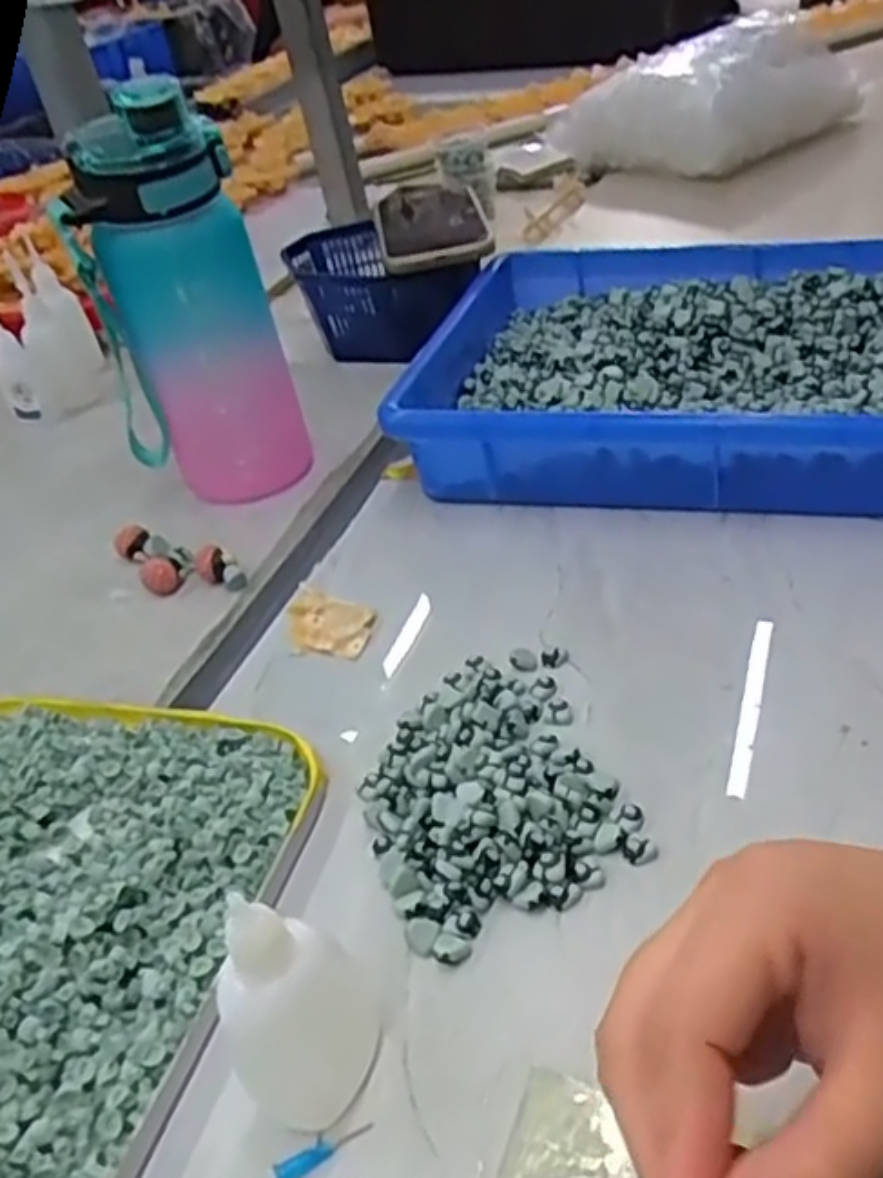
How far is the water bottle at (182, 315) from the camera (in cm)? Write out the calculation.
Endpoints: (112, 87), (233, 504)
Actual size ≈ 24.1 cm
Size in the image = √((233 - 112)² + (504 - 87)²) = 434 px
Focal length ≈ 1010 px
Distance from the camera = focal length × actual size / size in the image = 1010 × 24.1 / 434 = 56.1 cm
